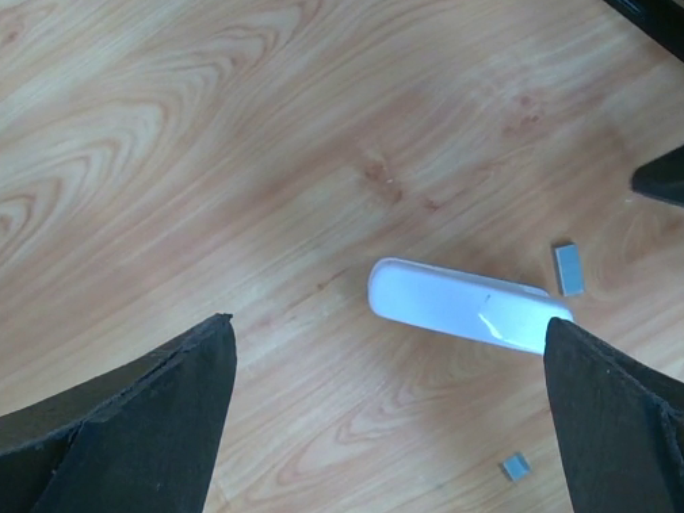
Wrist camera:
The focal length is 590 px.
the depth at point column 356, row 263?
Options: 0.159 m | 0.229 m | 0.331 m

0.331 m

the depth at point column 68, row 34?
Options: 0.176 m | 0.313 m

0.313 m

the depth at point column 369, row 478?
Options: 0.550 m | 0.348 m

0.348 m

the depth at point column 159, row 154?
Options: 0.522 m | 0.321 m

0.321 m

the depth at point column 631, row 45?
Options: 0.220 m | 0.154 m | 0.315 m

0.315 m

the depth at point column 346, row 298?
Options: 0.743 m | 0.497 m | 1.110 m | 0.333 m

0.333 m

